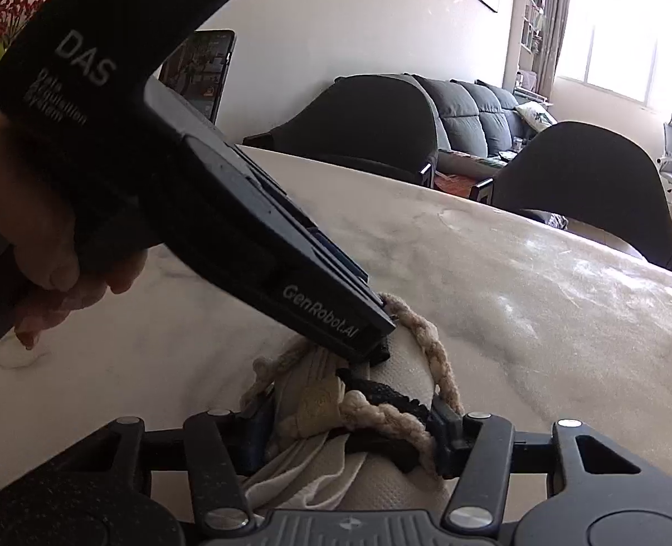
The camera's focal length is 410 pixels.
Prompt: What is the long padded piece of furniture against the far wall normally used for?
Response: Sitting or lounging on

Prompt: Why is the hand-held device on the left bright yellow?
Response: The hand-held device on the left is black, not bright yellow.

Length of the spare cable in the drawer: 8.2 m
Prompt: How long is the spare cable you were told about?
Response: The spare cable is 8.2 m long.

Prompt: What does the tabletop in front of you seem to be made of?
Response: Marble or marble-like stone

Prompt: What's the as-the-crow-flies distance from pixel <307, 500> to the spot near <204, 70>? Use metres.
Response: It comes to 0.404 m.

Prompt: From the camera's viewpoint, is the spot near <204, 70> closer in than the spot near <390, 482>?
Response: no

